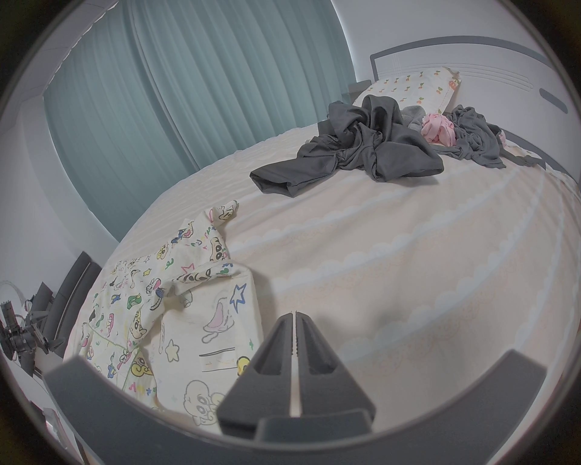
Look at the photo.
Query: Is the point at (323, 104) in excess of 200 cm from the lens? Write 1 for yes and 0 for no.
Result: 0
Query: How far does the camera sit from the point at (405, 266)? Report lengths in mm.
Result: 126 mm
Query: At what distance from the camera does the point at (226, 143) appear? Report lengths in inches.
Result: 46.9 in
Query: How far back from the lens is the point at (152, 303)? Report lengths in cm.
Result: 13.4 cm
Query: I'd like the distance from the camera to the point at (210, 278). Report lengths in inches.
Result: 6.2 in
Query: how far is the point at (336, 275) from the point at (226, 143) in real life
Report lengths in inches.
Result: 57.3 in
